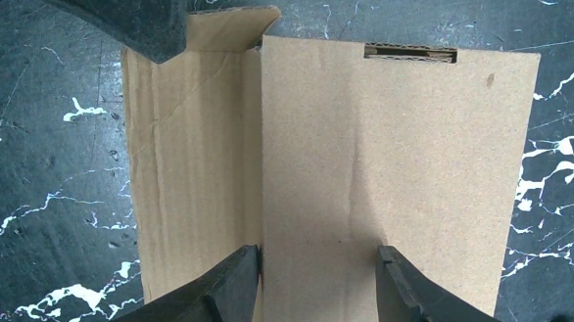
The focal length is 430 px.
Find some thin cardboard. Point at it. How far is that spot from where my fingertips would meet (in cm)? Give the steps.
Where the fingertips would meet: pixel (314, 254), depth: about 14.9 cm
Thin cardboard: pixel (389, 148), depth: about 13.7 cm
Ahead = object depth - fingertip depth = 13.7 - 14.9 = -1.2 cm
Right of the fingertips: about 2.5 cm
Down from the fingertips: about -3.6 cm
Distance = sqrt(ahead^2 + right^2 + down^2) = sqrt((-1.2)^2 + 2.5^2 + (-3.6)^2) = 4.5 cm
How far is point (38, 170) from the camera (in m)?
0.168
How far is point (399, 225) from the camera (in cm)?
14.7
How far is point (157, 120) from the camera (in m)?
0.164
